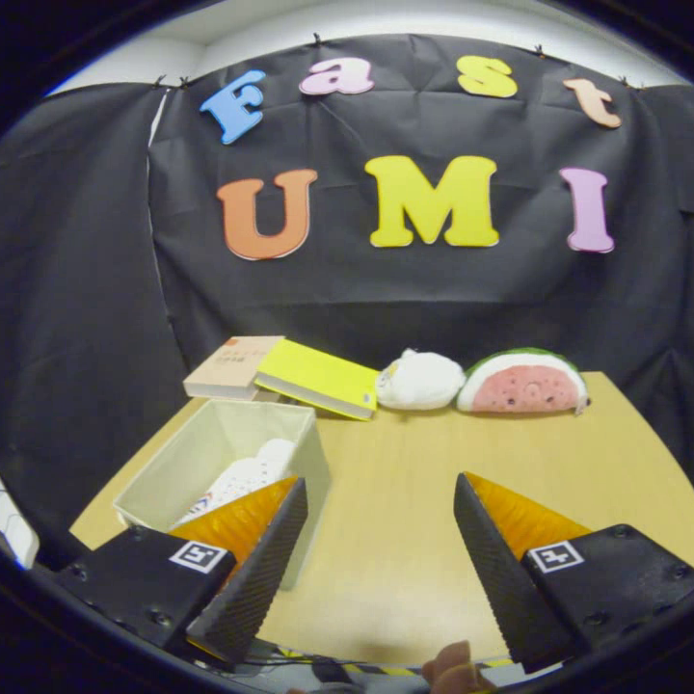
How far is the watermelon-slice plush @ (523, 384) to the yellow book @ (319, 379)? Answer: Approx. 39 cm
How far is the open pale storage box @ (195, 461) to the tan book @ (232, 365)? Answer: Approx. 25 cm
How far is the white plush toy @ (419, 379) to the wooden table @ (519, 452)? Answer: Approx. 24 cm
